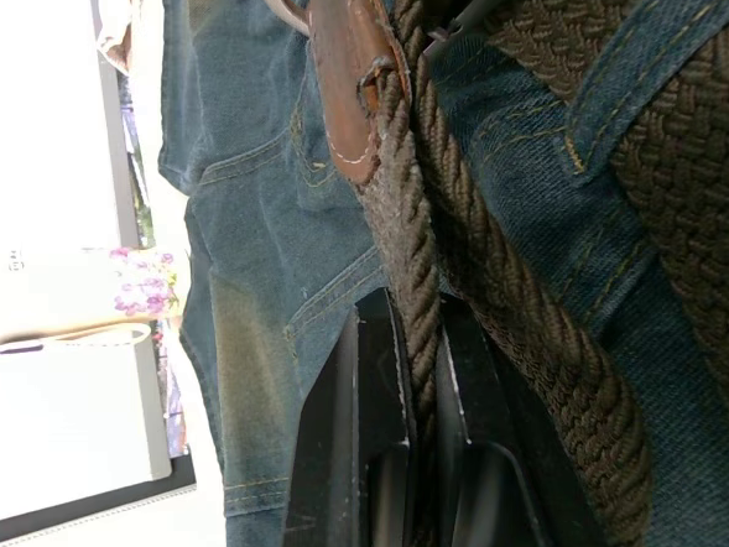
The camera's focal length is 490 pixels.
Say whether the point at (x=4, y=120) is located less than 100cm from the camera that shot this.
yes
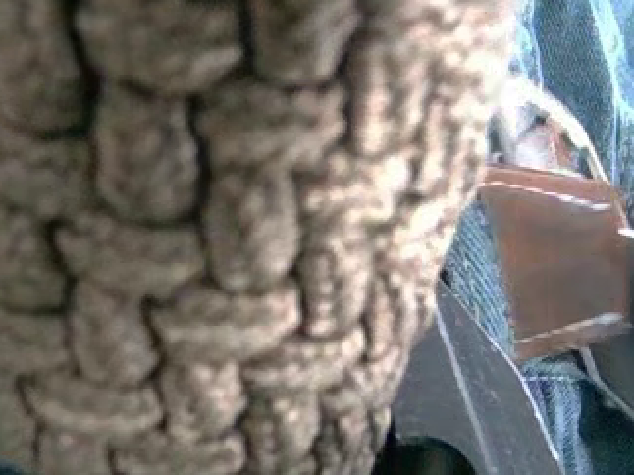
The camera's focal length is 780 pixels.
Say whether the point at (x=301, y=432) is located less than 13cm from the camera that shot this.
yes
